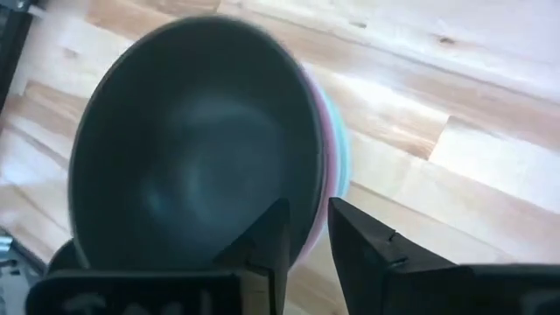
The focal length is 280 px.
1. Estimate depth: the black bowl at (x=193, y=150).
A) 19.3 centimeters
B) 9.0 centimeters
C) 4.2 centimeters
A) 19.3 centimeters
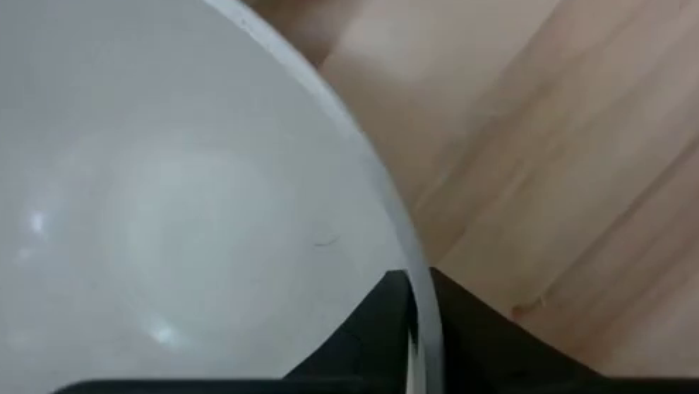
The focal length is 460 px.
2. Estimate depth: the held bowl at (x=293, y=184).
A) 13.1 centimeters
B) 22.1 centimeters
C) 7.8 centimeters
A) 13.1 centimeters
